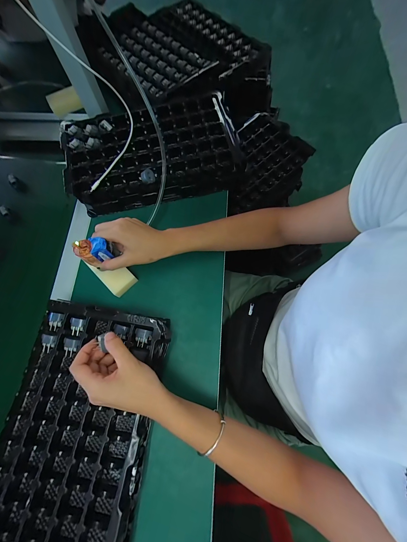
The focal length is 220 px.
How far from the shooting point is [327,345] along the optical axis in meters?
0.247

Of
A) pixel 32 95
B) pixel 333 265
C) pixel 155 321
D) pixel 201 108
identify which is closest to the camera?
pixel 333 265

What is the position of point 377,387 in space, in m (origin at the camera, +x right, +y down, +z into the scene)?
(0.144, 0.097, 0.187)

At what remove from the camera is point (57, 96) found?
0.563m

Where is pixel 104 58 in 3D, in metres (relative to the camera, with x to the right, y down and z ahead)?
(-0.252, -0.536, 0.570)

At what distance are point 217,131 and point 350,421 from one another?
538 mm

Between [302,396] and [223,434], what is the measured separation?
0.120 meters

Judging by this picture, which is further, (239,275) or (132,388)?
(239,275)

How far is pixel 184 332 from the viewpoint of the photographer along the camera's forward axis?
0.406 metres

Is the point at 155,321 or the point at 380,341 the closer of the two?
the point at 380,341

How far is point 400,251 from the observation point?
19.2cm

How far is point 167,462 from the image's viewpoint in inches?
13.80

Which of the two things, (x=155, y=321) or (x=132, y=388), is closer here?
(x=132, y=388)

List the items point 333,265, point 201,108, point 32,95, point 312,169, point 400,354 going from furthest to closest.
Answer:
point 312,169, point 32,95, point 201,108, point 333,265, point 400,354

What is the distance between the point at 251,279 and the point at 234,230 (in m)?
0.242

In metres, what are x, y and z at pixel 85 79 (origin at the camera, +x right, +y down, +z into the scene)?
(-0.238, -0.383, 0.449)

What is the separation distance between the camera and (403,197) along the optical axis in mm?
200

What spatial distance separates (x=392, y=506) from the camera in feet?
0.569

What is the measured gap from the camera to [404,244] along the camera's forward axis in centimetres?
19.0

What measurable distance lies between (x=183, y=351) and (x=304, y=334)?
20.7cm

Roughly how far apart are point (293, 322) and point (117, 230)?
0.304 metres

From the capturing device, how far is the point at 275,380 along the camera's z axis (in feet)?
1.312

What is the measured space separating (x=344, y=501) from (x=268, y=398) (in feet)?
0.592
